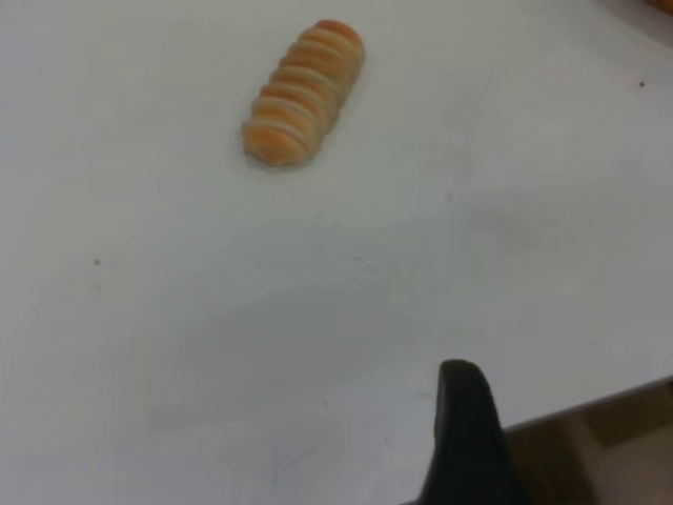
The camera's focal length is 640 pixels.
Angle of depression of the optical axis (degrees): 61
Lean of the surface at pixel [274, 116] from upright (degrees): 79
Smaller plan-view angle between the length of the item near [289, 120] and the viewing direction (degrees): 26
